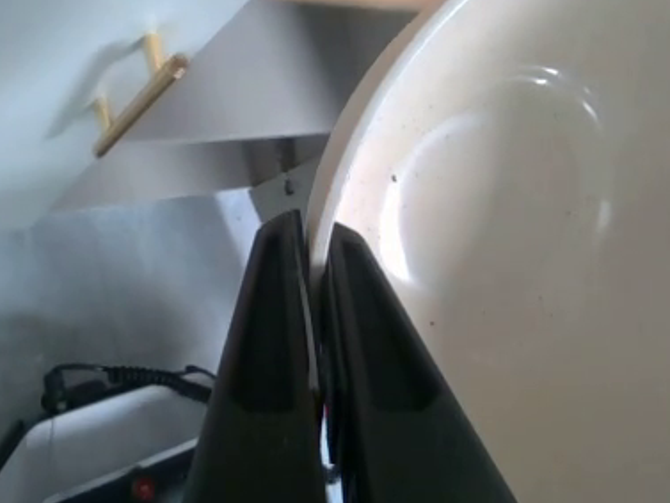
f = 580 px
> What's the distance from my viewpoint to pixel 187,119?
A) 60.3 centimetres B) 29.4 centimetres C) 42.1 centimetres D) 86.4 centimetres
A
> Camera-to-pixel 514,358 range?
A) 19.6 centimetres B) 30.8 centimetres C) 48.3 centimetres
A
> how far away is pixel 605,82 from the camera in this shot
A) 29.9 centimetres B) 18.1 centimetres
B
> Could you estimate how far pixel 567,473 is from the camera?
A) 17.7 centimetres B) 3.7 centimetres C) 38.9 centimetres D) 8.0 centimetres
A
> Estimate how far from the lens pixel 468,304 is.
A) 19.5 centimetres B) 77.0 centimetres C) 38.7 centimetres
A
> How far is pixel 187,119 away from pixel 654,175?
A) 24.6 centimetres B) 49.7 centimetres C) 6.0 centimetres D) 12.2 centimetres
B
